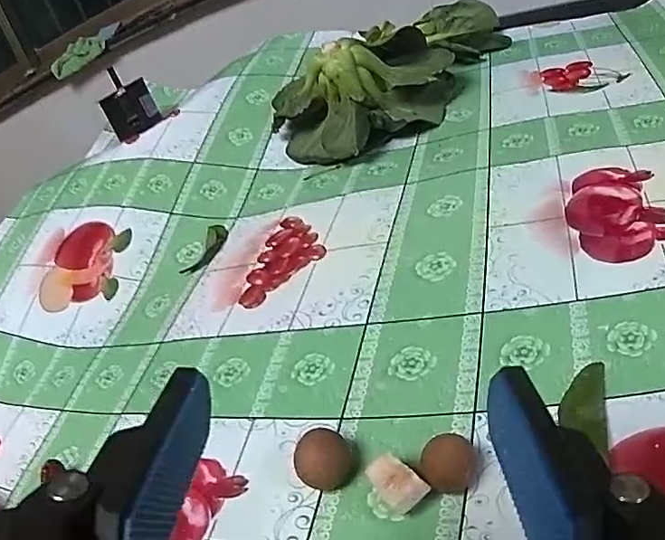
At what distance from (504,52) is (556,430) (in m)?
0.509

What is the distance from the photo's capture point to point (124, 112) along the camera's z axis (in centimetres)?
56.8

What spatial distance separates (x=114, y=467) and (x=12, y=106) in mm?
1806

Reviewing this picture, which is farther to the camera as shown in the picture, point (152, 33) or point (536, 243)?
point (152, 33)

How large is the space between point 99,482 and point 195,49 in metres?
1.421

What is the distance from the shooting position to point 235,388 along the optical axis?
284 mm

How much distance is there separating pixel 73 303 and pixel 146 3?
51.15 inches

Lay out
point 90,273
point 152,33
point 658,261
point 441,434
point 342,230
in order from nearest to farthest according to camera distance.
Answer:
point 441,434 < point 658,261 < point 342,230 < point 90,273 < point 152,33

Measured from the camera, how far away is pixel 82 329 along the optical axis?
1.291ft

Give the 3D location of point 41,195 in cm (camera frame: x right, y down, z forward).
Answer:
(-29.9, -7.3, 51.3)

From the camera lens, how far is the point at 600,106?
0.368 metres

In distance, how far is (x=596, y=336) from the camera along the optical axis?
22.4cm

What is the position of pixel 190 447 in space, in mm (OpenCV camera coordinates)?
(-28, 35, 102)

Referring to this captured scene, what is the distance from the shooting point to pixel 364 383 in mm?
258

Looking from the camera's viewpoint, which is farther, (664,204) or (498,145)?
(498,145)

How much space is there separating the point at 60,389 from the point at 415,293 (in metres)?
0.249

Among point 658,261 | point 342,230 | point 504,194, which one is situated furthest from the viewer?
point 342,230

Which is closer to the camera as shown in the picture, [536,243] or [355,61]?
[536,243]

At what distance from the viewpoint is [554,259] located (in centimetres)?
27.1

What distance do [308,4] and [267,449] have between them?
1.208 meters

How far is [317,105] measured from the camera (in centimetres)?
47.5

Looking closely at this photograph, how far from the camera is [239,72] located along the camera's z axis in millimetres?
561

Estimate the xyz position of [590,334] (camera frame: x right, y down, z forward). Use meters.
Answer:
(0.113, 0.029, 0.226)
